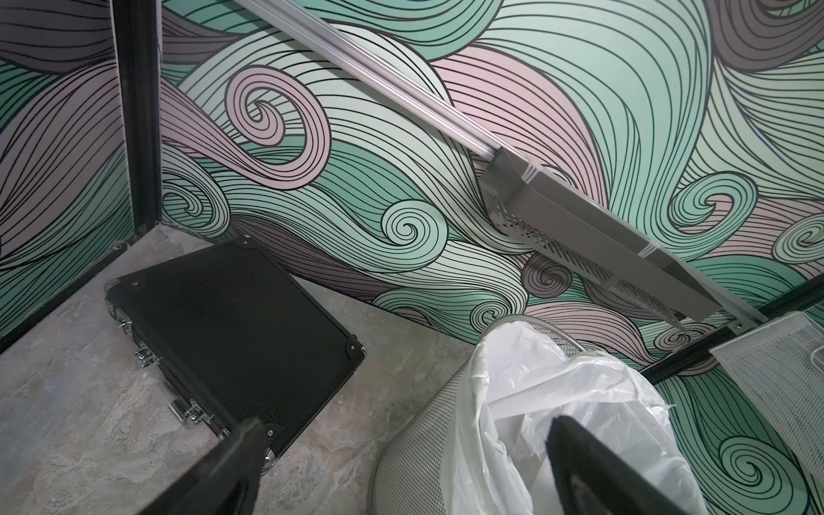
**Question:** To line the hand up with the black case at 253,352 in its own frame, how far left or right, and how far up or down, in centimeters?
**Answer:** Move 20.8 centimeters to the left and 19.1 centimeters down.

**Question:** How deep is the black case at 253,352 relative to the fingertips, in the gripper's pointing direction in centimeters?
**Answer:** The black case at 253,352: 23.6 centimeters.

